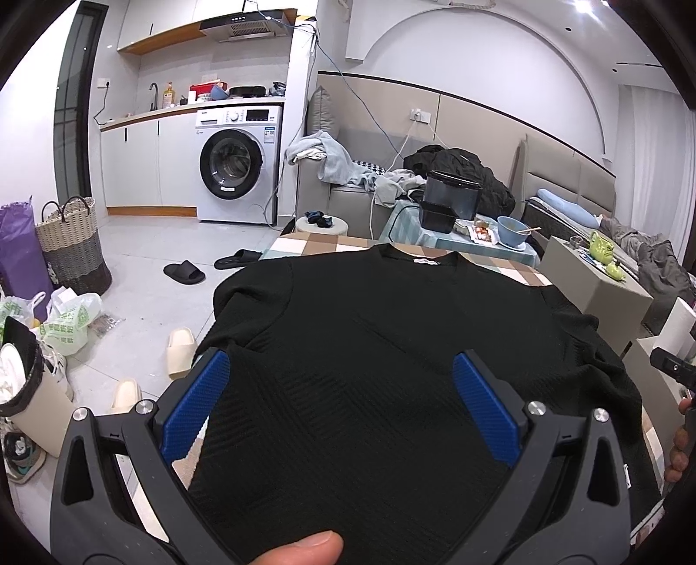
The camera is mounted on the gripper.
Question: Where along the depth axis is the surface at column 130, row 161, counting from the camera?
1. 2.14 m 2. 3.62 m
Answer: 1.

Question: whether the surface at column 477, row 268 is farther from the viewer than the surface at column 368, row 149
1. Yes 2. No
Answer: 2.

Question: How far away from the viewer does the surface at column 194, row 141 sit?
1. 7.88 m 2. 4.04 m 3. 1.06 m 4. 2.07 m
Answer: 4.

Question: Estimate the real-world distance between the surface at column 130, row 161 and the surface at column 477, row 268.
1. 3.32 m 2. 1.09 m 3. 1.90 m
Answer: 1.

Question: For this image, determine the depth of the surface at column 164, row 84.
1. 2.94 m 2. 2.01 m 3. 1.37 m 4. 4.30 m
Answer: 2.

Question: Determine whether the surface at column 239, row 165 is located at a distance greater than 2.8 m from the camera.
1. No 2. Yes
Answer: 1.

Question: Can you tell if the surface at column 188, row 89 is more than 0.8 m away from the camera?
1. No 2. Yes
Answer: 2.

